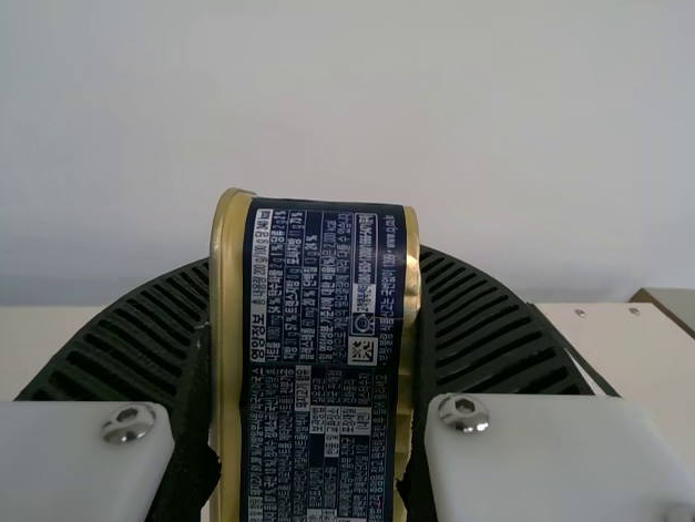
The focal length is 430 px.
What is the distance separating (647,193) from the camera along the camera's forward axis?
528 mm

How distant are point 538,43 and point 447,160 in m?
0.122

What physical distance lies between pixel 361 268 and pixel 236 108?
27.0cm

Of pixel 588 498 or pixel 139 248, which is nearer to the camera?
pixel 588 498

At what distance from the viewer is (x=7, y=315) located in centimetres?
30.1

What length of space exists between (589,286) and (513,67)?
0.370 meters

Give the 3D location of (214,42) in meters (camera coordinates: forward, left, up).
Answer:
(0.300, 0.094, 0.154)

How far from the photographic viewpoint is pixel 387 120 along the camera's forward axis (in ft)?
1.204

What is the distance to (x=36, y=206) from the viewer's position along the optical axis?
0.328 m

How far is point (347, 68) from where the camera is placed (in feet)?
1.087

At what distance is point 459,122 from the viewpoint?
1.272ft

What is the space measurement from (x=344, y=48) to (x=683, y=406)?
50.3 cm

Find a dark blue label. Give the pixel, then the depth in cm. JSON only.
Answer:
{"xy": [328, 382], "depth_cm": 10.2}

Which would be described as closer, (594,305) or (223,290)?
(223,290)

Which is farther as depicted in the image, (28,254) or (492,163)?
(492,163)

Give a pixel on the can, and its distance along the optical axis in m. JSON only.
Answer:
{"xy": [227, 359], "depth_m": 0.100}

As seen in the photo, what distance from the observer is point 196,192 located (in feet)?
1.170

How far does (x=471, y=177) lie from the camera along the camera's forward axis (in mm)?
434

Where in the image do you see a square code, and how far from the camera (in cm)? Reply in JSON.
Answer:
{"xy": [363, 350], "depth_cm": 10.2}

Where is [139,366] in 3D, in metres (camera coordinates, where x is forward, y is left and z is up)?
(0.084, 0.041, -0.021)
